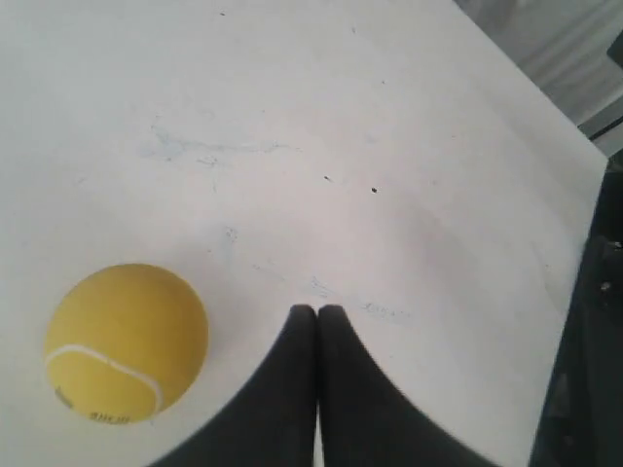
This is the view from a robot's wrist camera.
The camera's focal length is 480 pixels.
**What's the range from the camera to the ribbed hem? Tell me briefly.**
I'd need a view that shows the ribbed hem, and this one doesn't.

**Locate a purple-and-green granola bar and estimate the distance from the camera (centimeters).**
I don't see a purple-and-green granola bar.

